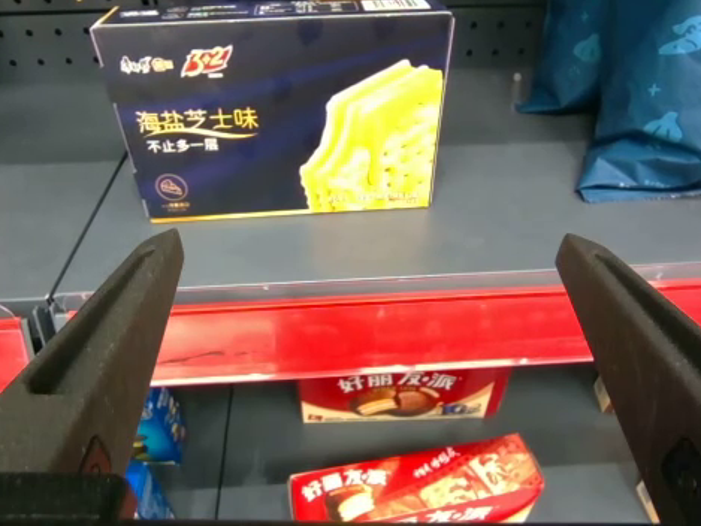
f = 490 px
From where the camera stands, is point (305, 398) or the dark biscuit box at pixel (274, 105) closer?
The dark biscuit box at pixel (274, 105)

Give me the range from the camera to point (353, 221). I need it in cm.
28.0 centimetres

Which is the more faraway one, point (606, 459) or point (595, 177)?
Point (606, 459)

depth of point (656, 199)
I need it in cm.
29.1 centimetres

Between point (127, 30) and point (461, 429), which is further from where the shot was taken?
Point (461, 429)

